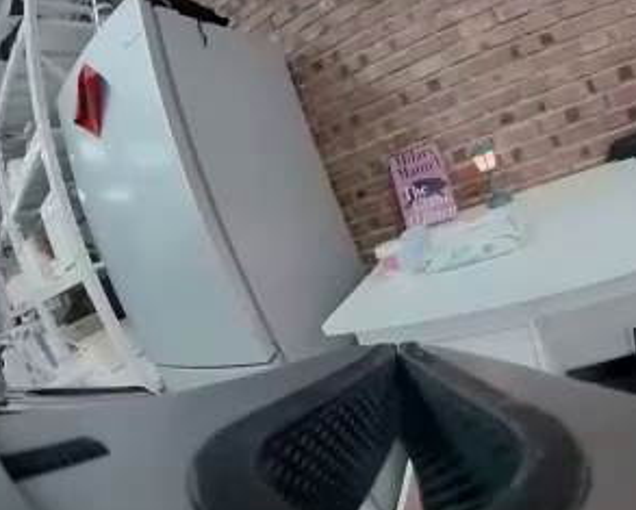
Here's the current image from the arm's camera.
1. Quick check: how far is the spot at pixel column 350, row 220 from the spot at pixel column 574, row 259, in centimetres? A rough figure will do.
roughly 83 cm
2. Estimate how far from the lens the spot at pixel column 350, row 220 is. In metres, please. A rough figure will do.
roughly 1.16 m
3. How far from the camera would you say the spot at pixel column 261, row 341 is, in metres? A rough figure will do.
roughly 0.70 m
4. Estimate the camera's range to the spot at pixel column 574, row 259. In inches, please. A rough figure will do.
roughly 15 in
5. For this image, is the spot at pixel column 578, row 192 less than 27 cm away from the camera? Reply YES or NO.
NO
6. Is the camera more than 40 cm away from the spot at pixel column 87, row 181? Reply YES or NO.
YES
